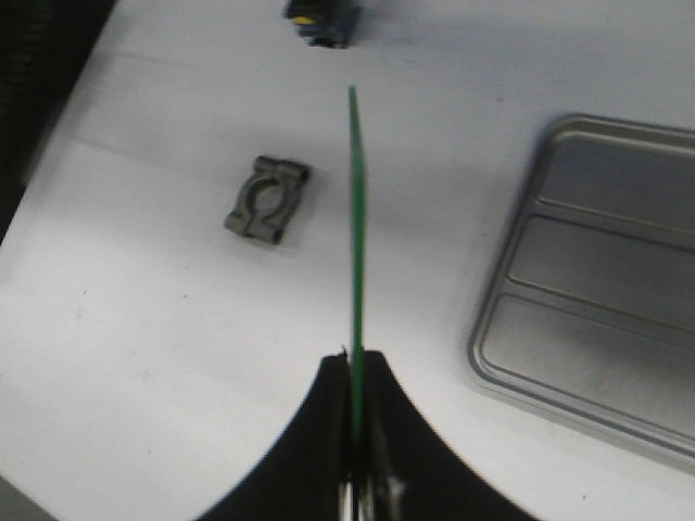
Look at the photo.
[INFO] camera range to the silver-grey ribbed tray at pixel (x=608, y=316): 0.250 meters
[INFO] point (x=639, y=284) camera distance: 0.249 meters
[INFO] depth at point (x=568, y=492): 0.240 meters
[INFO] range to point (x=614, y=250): 0.257 meters
